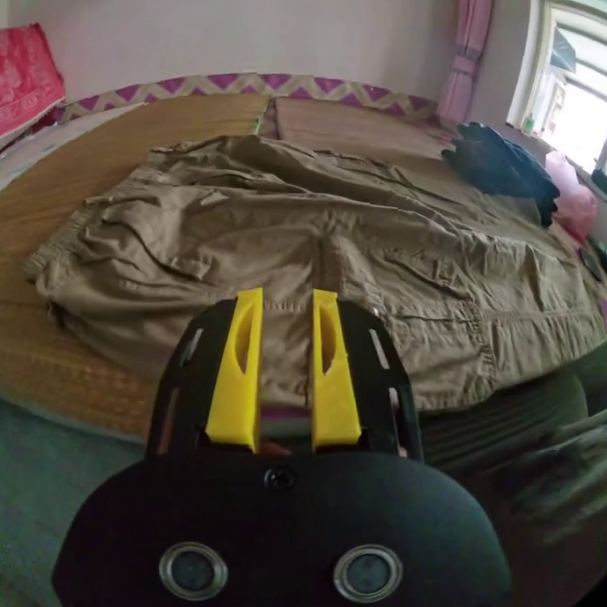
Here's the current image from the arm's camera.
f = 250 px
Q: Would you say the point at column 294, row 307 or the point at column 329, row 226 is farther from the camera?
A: point at column 329, row 226
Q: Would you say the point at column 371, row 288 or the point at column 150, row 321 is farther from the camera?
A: point at column 371, row 288
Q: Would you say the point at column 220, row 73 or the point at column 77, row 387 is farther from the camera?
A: point at column 220, row 73
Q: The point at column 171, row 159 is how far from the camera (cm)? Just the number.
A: 47
